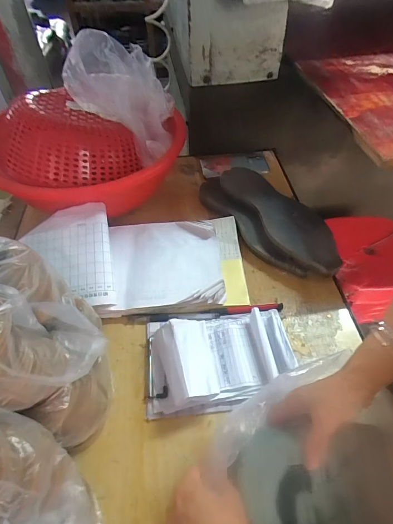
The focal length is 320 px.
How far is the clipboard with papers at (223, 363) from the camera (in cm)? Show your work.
Edge pixels: (147, 378), (297, 360)
Actual size ≈ 21.7 cm
Size in the image = √((297 − 147)² + (378 − 360)²) = 151 px
Depth = focal length × actual size ÷ size in the image = 320 × 21.7 ÷ 151 = 46.0 cm
